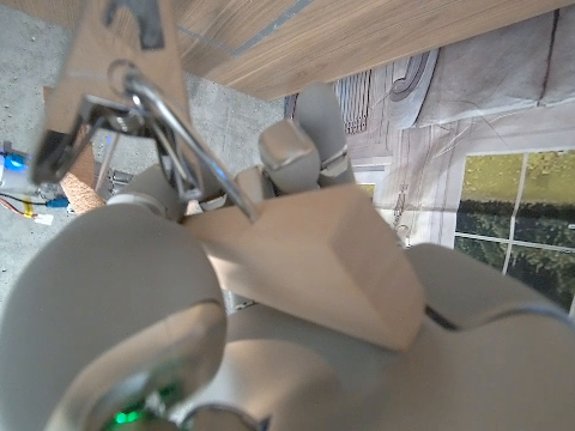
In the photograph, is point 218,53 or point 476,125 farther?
point 218,53

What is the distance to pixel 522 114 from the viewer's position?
44.8 centimetres

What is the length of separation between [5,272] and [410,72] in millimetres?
1017

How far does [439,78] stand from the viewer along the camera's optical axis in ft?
1.817

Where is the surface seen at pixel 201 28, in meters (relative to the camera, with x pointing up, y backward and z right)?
(0.355, -0.543, -0.179)

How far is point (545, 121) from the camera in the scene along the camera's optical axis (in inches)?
16.83

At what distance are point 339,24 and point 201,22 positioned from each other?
26.8 centimetres

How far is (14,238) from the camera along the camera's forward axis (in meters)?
0.575

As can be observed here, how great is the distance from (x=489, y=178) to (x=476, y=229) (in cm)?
7.8

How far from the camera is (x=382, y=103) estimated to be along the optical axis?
25.56 inches

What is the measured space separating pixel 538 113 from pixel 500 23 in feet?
0.478

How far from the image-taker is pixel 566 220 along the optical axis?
398 mm

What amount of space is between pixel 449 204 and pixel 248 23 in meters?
0.485

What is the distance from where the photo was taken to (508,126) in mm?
461

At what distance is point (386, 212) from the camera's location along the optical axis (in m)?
0.631

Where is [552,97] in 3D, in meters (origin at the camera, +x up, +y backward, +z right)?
(0.153, -0.424, 0.372)

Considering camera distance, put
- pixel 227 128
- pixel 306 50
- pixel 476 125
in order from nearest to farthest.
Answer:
pixel 476 125, pixel 306 50, pixel 227 128

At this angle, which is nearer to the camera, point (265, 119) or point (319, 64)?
point (319, 64)

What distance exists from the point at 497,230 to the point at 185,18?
2.153 ft

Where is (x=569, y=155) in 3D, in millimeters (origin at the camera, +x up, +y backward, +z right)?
(74, -406, 378)

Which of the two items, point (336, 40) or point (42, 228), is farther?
point (42, 228)

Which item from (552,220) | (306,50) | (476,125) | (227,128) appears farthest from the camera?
(227,128)

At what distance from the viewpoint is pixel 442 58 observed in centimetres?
55.1
